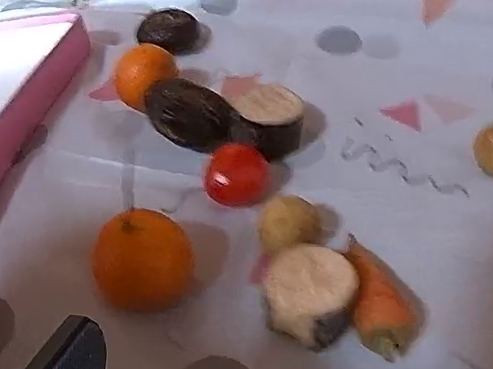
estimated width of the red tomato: 0.028 m
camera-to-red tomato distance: 0.221 m
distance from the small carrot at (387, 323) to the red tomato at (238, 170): 0.096 m
